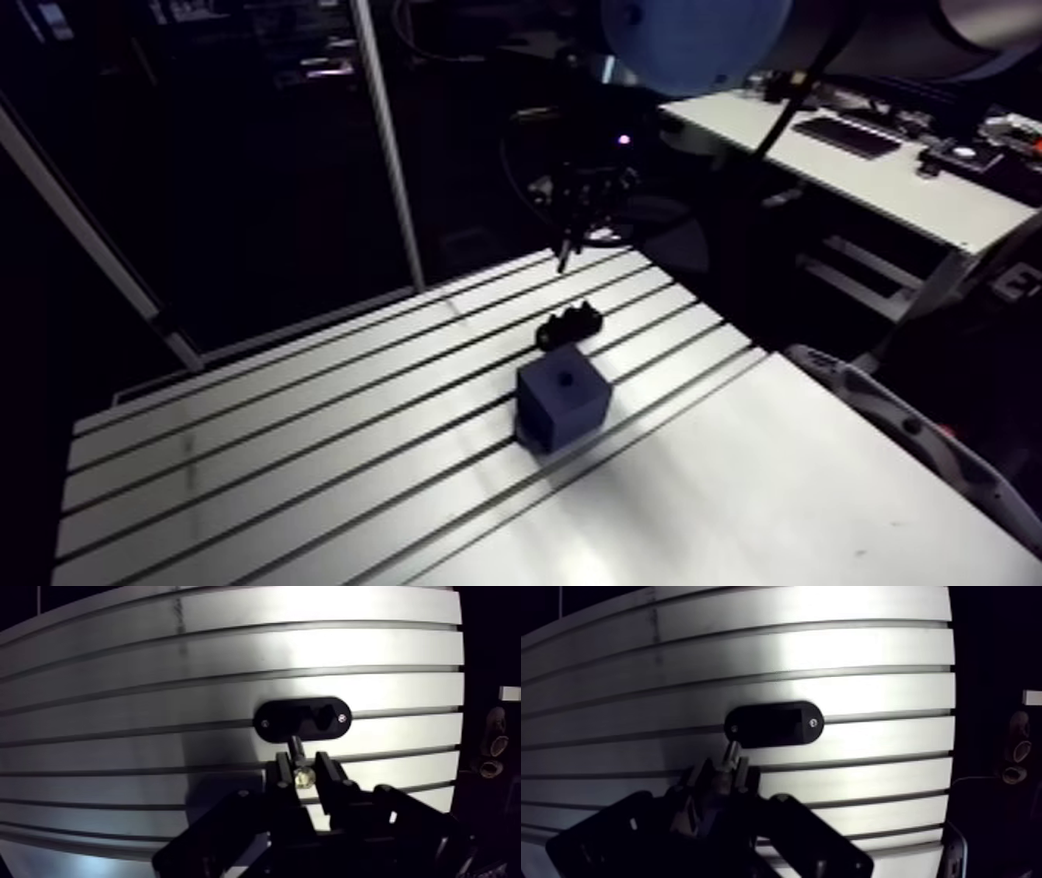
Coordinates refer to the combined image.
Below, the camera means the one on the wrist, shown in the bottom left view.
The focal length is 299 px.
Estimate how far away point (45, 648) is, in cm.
31.2
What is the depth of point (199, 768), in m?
0.34
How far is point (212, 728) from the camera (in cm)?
33.1
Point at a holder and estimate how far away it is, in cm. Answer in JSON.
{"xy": [302, 720], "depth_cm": 30.2}
